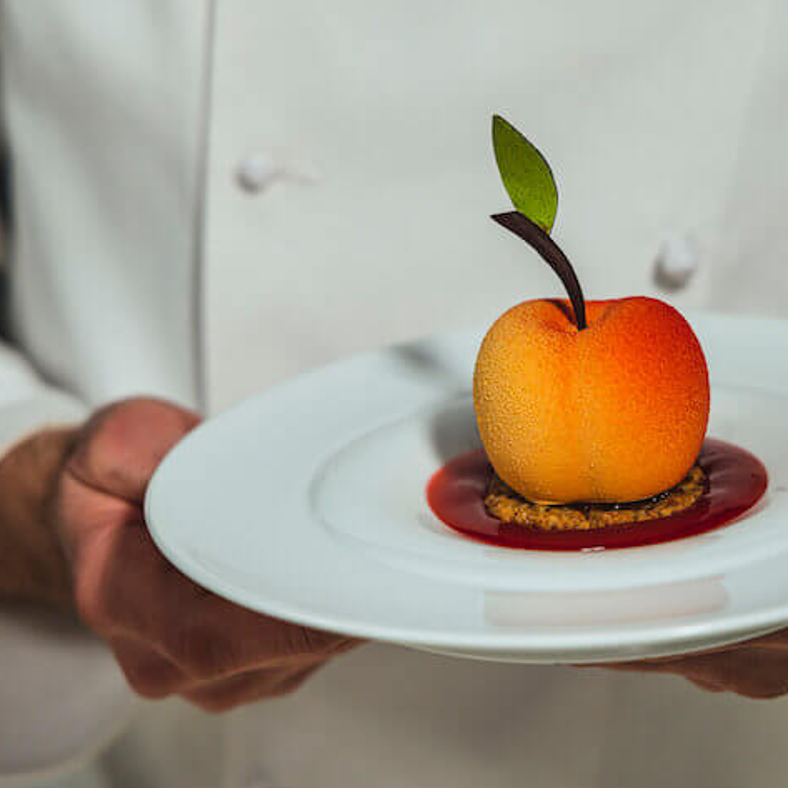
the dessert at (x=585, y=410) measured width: 93 millimetres
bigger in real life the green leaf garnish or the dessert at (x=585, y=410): The dessert
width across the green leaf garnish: 15 millimetres
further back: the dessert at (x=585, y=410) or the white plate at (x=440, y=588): The dessert
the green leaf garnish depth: 497 millimetres
